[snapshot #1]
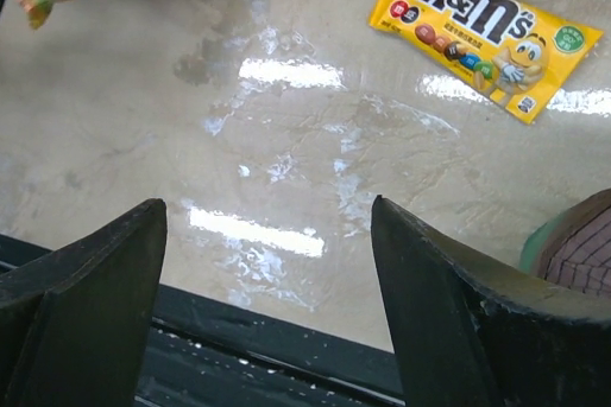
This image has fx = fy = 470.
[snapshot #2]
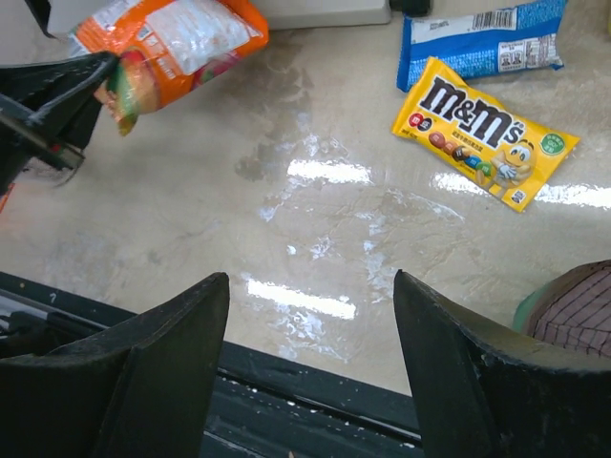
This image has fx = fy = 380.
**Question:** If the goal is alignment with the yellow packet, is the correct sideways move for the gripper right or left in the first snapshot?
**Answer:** right

